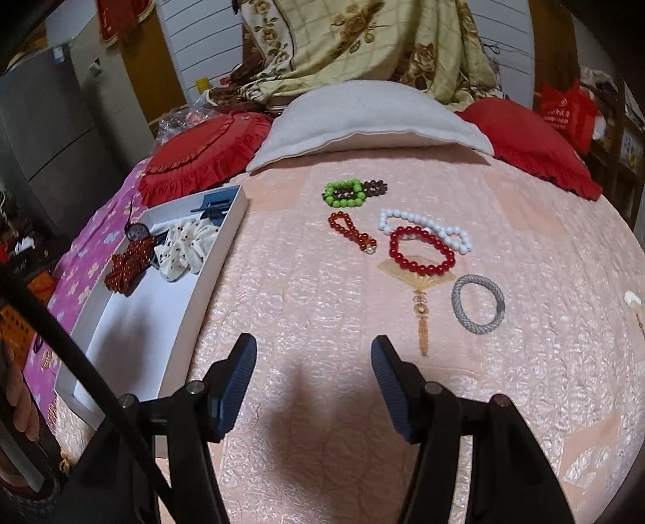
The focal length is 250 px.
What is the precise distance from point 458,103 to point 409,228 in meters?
0.886

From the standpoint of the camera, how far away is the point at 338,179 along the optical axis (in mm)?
341

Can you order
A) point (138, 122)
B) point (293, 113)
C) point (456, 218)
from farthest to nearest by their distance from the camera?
point (138, 122) → point (293, 113) → point (456, 218)

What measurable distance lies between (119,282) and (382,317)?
319 millimetres

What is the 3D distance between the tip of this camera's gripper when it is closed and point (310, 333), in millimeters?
70

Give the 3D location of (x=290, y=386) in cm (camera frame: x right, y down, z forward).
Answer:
(-1.5, 8.3, 17.2)

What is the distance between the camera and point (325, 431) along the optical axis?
0.146 metres

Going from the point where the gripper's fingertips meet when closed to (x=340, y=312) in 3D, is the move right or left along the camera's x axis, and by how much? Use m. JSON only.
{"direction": "right", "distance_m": 0.023}

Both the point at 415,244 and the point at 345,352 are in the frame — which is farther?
the point at 415,244

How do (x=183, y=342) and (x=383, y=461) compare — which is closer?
(x=383, y=461)

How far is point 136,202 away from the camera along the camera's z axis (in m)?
0.487

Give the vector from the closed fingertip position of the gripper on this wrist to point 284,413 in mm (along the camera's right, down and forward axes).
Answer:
(-20, 64, 29)

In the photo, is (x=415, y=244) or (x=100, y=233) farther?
(x=100, y=233)

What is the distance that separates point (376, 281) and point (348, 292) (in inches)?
1.13

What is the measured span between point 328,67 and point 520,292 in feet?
3.037

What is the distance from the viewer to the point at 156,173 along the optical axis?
0.394m

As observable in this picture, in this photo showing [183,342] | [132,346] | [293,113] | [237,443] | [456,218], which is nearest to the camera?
[237,443]

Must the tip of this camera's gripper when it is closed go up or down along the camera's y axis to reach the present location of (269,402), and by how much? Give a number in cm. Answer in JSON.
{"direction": "down", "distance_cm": 5.9}

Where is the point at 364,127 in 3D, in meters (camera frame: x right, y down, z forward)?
(0.082, -0.231, 0.329)

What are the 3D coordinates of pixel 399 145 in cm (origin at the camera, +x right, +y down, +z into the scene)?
(14.8, -21.8, 35.6)

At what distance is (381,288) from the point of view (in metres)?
0.213

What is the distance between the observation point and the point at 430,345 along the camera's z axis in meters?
0.171

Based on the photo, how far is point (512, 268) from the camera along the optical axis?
0.195 metres

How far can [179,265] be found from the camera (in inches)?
10.34

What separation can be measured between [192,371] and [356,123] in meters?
0.396

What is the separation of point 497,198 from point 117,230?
2.333ft

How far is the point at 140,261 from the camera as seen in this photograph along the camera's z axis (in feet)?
0.923
